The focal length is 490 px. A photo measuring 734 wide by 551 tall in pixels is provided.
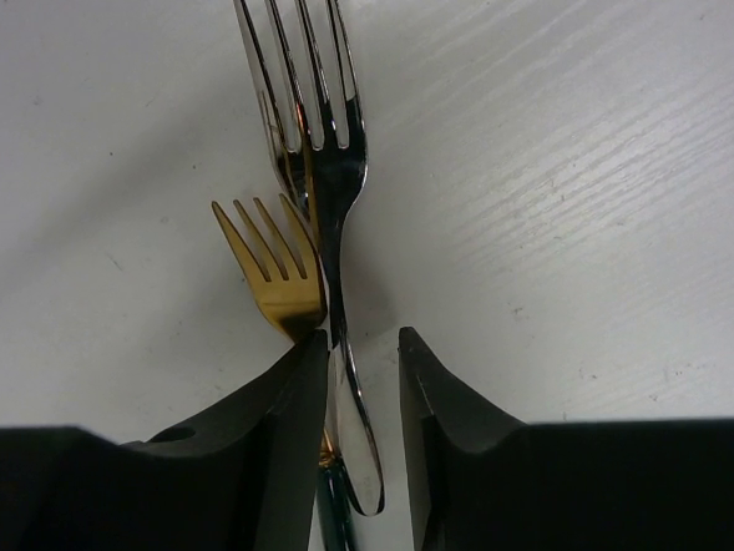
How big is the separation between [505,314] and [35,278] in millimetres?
151

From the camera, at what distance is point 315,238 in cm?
14.4

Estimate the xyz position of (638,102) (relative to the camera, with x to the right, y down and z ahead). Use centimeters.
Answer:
(7.1, -4.5, 12.5)

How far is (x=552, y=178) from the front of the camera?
0.445ft

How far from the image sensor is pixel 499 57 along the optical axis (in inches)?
4.80

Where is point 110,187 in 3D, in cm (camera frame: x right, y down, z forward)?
(-7.4, -2.5, 14.3)

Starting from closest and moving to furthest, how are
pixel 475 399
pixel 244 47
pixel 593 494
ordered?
1. pixel 593 494
2. pixel 475 399
3. pixel 244 47

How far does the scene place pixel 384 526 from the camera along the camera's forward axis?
209mm

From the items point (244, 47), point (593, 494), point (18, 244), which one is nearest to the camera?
point (593, 494)

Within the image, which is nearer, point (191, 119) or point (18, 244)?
point (191, 119)

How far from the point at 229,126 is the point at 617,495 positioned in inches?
5.01

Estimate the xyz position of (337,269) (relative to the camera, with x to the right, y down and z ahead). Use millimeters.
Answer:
(-9, -2, 149)

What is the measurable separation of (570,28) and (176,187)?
0.113m

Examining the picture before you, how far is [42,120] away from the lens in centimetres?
13.4

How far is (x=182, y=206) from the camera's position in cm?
14.4

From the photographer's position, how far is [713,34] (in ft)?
0.384

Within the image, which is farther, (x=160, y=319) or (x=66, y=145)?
(x=160, y=319)

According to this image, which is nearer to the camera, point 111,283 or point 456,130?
point 456,130

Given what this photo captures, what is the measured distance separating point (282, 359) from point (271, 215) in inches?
1.84

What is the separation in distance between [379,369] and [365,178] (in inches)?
2.64

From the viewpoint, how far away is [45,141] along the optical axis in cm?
13.7

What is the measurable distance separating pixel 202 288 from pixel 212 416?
0.080 metres

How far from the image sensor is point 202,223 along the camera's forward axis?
147 millimetres
